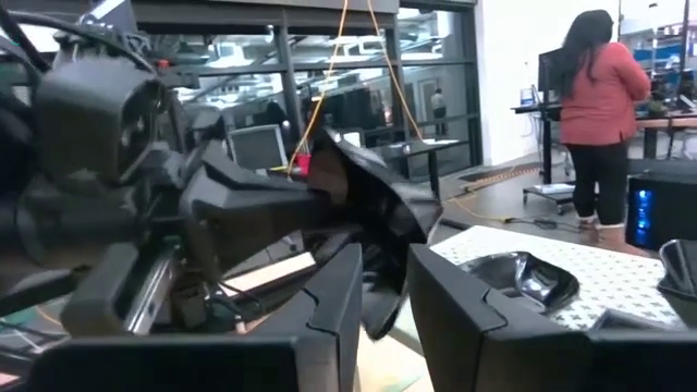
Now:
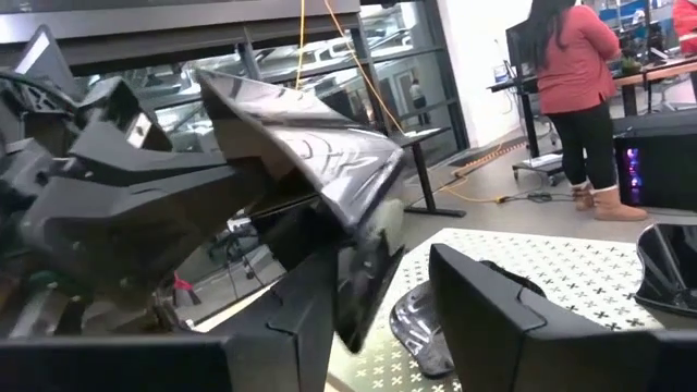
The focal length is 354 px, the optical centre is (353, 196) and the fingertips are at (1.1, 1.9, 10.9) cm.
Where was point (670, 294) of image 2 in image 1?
[685, 291]
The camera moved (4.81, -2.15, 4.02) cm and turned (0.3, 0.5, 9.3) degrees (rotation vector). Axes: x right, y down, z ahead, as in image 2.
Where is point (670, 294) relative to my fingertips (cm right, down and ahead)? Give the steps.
Match in image 1: (685, 291)
Lens distortion: small
Corrected for the turn = (685, 291) rotated by (-0.3, -0.5, -9.3) degrees = (691, 238)
Disparity in y = 238 - 294 = -56 px
Pixels from centre = 238 - 196 = 42 px
Depth = (focal length * move down - pixels from centre * move ahead) / disparity = (354 * (-2.15) - 42 * 4.02) / (-56) = (-761.1 - 168.84) / (-56) = -929.94 / (-56) = 16.6 cm
Right of the camera ~ 15.1 cm
Down from the camera ~ 4.7 cm
From the fingertips = (right, down, depth) - fingertips = (15.1, 4.7, 16.6) - (1.1, 1.9, 10.9) = (14.0, 2.8, 5.7) cm
Between the fingers? no
